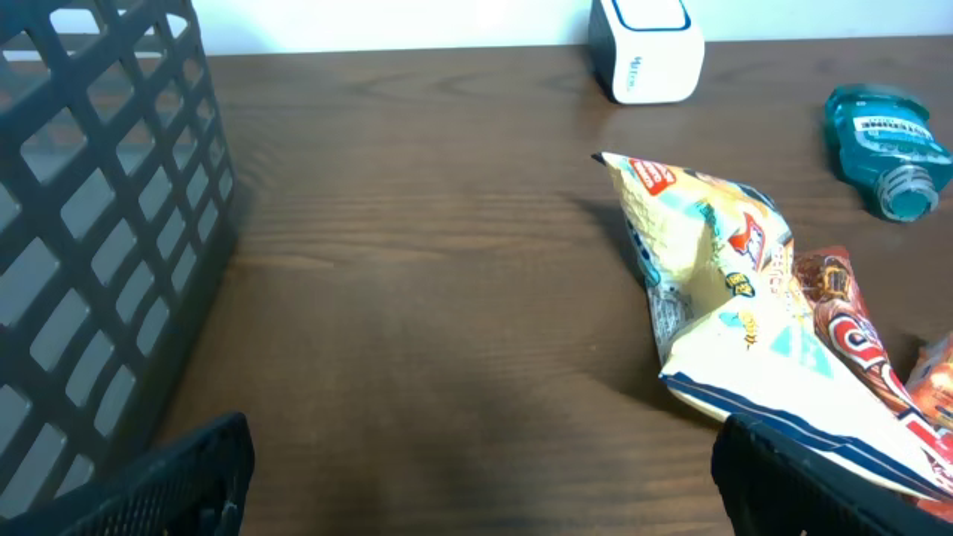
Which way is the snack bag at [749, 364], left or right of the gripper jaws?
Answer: Right.
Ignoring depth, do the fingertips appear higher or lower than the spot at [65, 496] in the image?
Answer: Higher.
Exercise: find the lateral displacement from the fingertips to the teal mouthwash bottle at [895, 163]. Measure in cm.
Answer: 31 centimetres to the right.
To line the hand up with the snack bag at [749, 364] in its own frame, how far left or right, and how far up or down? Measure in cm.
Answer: 10 centimetres to the right and 4 centimetres down.
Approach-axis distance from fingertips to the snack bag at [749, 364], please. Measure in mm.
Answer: About 78 millimetres.
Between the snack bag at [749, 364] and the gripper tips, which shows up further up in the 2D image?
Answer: The snack bag at [749, 364].
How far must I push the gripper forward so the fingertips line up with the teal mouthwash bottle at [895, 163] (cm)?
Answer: About 28 centimetres.
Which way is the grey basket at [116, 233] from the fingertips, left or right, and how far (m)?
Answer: 0.14 metres to the left.
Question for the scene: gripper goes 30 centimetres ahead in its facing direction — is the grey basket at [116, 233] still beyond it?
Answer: Nope.
